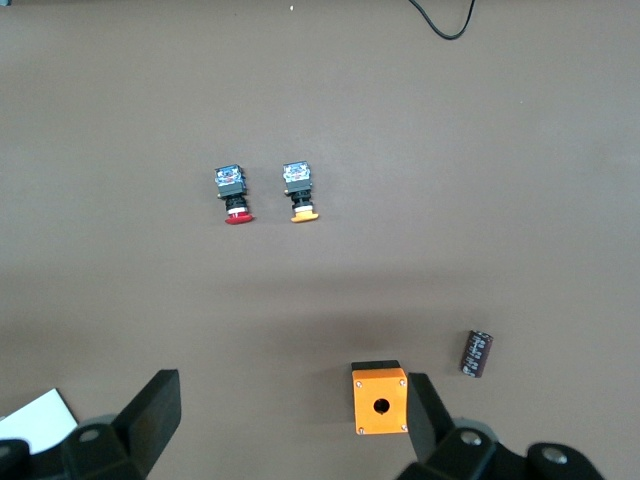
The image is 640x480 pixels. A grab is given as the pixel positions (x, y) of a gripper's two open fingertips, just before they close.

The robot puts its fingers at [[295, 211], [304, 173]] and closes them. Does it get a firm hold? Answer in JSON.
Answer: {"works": false, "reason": "too_narrow"}

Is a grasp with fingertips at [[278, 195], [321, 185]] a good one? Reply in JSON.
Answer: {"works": true}

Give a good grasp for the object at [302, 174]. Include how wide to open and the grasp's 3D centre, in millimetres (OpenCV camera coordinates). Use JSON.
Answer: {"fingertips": [[281, 195], [318, 189]], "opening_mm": 55, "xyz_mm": [-33, -70, 555]}

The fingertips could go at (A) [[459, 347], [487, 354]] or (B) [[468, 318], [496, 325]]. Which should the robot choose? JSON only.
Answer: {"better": "A", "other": "misses"}

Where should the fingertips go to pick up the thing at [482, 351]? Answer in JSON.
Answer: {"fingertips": [[469, 379], [479, 323]]}

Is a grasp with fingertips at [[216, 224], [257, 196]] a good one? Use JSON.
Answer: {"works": true}

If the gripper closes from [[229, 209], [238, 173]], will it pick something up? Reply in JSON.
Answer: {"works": false, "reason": "too_narrow"}

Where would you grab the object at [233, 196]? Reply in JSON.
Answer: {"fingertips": [[215, 199], [254, 192]]}

